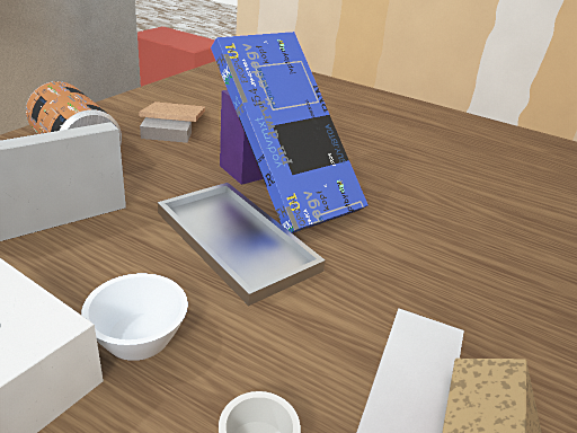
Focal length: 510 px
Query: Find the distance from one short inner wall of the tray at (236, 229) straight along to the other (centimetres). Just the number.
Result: 15.4
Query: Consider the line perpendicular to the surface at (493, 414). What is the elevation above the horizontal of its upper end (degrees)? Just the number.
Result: 63
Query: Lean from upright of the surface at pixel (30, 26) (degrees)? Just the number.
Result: 0
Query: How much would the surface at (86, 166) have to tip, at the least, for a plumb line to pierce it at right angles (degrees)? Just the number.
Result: 90
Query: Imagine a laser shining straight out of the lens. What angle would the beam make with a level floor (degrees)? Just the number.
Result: 33
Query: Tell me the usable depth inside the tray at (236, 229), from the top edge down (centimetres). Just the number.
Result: 0.8
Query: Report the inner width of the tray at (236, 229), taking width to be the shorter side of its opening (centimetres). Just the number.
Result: 7.5
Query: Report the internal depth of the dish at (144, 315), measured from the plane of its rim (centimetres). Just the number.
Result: 2.8
